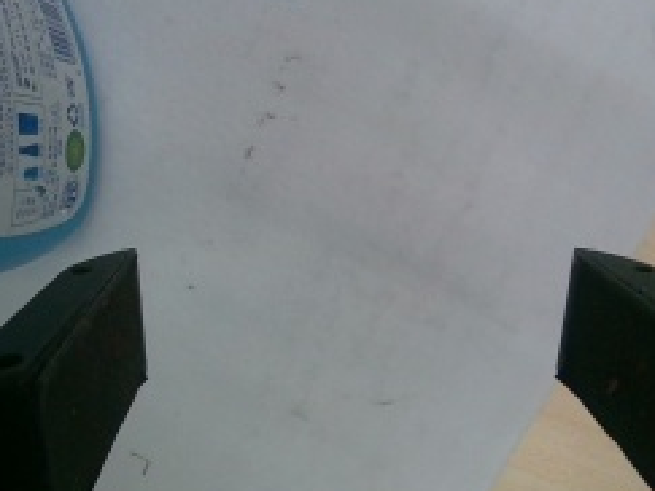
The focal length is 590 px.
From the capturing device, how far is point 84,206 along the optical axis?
0.17 m

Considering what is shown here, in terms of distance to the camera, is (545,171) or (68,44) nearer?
(68,44)

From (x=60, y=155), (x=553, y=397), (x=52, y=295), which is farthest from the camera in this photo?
(x=553, y=397)

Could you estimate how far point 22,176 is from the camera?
12.7 cm

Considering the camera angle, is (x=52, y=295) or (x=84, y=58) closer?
(x=52, y=295)

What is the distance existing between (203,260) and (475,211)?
0.08 meters

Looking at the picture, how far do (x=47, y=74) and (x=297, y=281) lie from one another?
0.290 ft

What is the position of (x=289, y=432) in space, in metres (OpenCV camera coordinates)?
(-0.012, 0.060, 0.185)

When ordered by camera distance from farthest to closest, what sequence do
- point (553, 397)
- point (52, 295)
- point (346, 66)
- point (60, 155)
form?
1. point (553, 397)
2. point (346, 66)
3. point (60, 155)
4. point (52, 295)

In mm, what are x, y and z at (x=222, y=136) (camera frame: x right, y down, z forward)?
(-31, -32, 172)

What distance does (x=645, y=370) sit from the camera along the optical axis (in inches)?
3.25

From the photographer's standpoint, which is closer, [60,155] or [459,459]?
[60,155]

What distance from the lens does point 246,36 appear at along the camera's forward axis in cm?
16.8

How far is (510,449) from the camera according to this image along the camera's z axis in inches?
7.35

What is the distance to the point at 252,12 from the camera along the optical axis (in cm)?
16.7

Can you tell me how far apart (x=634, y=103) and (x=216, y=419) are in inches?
6.19

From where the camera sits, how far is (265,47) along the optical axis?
0.554ft

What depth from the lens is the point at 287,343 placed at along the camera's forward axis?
181 millimetres

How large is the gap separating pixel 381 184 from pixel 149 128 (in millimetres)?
71

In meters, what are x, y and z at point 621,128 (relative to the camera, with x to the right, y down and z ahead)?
(0.085, -0.034, 0.173)

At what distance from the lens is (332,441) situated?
18.6cm

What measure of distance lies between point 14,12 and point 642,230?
0.18m

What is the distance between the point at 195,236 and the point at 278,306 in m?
0.03
